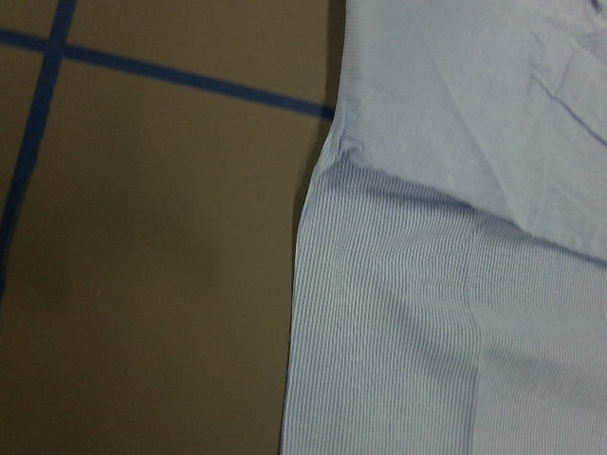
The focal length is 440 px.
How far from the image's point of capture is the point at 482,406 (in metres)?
0.302

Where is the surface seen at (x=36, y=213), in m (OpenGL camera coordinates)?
(-0.148, 0.009, -0.244)

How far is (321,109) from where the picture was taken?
0.300 metres

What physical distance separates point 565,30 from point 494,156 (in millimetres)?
143

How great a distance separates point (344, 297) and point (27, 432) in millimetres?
191

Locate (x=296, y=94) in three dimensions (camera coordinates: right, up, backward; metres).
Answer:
(-0.005, 0.091, -0.296)

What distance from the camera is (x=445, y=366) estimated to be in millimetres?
300

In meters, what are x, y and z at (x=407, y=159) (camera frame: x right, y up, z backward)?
(0.073, 0.050, -0.311)

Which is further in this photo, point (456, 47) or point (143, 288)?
point (456, 47)

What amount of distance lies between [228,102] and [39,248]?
0.139 metres

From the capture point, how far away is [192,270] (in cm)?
26.4

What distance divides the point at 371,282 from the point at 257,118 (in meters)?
0.131

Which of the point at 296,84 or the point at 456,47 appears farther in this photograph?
the point at 456,47

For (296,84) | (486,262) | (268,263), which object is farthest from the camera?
(486,262)

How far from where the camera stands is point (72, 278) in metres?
0.245

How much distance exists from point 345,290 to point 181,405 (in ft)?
0.393

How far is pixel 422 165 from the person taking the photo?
315mm

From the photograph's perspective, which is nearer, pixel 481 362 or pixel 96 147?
pixel 96 147

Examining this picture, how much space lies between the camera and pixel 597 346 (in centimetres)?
33.3

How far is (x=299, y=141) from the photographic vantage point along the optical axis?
0.293 metres

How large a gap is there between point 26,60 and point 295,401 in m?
0.255

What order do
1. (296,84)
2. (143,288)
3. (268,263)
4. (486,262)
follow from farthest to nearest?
1. (486,262)
2. (296,84)
3. (268,263)
4. (143,288)

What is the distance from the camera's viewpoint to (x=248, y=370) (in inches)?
10.46
